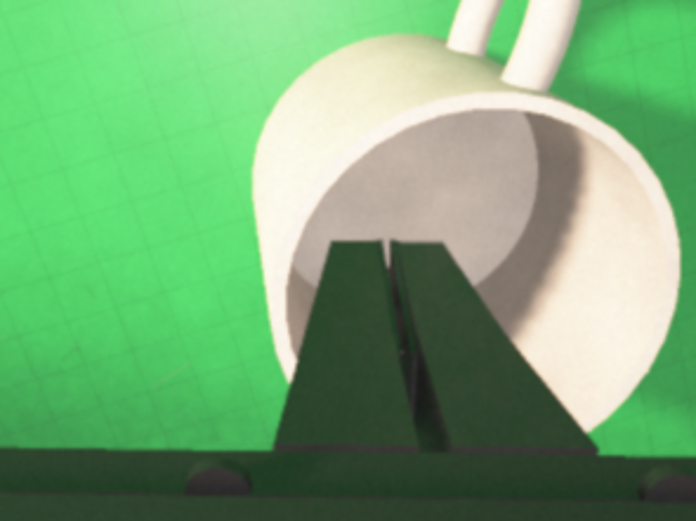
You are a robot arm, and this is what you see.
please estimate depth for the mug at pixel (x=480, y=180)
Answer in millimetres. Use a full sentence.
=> The scene depth at the mug at pixel (x=480, y=180) is 253 mm.
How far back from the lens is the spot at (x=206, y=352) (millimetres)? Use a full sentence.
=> The camera sees the spot at (x=206, y=352) at a depth of 266 mm.
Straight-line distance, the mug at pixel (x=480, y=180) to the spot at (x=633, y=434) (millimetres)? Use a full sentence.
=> The 3D distance between the mug at pixel (x=480, y=180) and the spot at (x=633, y=434) comes to 109 mm.
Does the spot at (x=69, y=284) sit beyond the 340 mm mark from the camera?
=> No.
